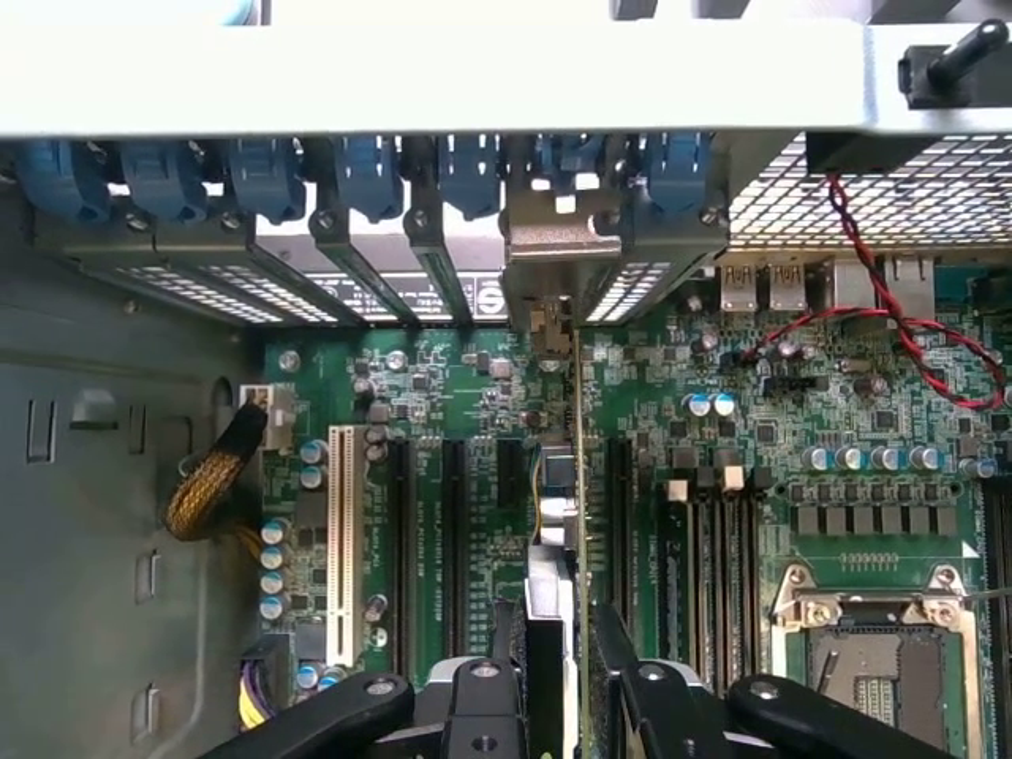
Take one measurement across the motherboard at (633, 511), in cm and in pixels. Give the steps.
Real size: about 27.4 cm
Endpoints: (265, 481), (983, 540)
Size in the image = sqrt((983 - 265)^2 + (540 - 481)^2) = 720 px
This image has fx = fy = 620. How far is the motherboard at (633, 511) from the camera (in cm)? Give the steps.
Depth = focal length * real size / size in the image = 620 * 27.4 / 720 = 23.6 cm
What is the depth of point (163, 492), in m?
0.187
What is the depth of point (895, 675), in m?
0.229
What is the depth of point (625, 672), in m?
0.111
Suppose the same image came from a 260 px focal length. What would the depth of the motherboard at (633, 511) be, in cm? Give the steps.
Depth = focal length * real size / size in the image = 260 * 27.4 / 720 = 9.9 cm
